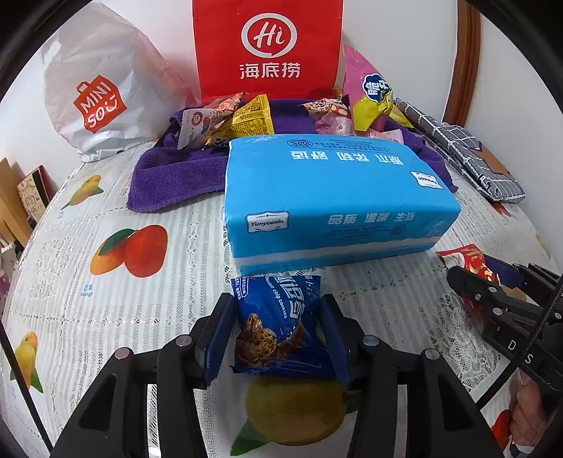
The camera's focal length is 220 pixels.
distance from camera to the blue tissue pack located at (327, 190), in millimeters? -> Somewhere near 102 mm.
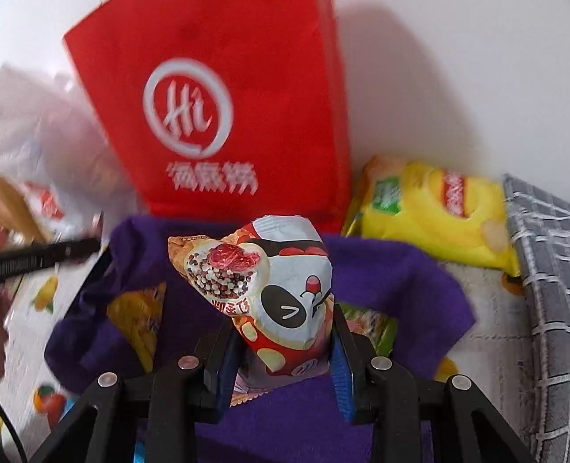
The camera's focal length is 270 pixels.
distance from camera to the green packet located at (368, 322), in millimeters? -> Somewhere near 170 mm.
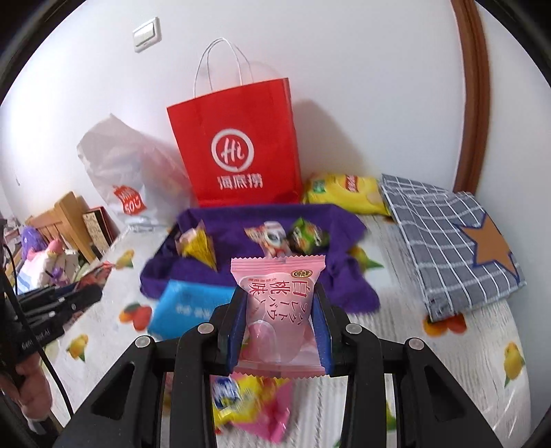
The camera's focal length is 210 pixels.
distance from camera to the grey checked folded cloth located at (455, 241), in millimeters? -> Somewhere near 297 mm.
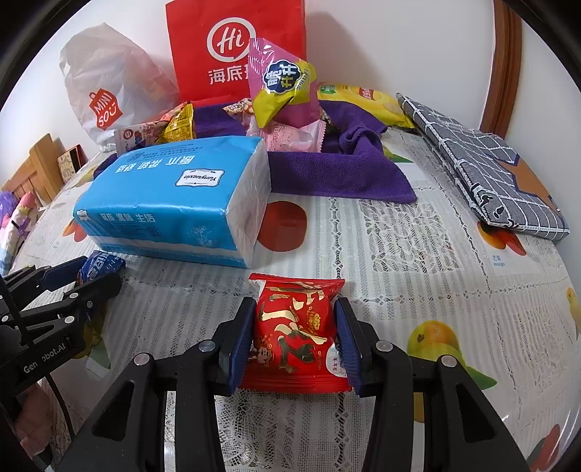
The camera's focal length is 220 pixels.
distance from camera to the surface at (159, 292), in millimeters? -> Somewhere near 132 mm.
